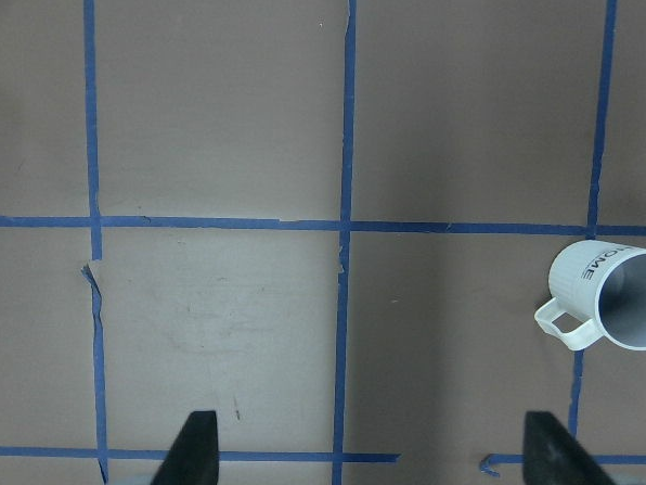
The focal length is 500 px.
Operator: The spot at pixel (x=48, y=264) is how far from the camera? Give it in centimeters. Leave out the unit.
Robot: 49.1
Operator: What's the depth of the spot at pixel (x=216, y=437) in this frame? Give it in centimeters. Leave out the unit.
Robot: 14.4
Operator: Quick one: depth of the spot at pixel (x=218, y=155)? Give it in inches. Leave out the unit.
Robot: 18.9
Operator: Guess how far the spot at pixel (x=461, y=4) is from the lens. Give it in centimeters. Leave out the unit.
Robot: 46.3
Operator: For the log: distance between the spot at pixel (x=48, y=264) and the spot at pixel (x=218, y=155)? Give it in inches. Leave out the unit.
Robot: 7.8
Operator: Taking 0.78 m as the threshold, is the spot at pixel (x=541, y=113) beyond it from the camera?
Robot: No.
